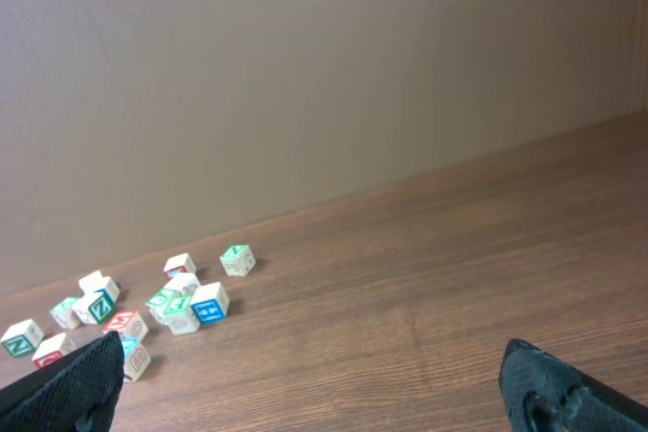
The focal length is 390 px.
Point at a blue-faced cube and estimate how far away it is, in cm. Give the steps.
Location: (211, 303)
Edge pixels: (193, 308), (229, 297)
Span in the image = sqrt((229 - 193)^2 + (308 - 297)^2) = 38 px
True span: about 4.1 cm
Depth = focal length * true span / span in the image = 390 * 4.1 / 38 = 42.1 cm
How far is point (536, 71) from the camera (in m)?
0.559
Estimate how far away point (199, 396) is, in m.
0.347
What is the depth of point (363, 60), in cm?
54.3
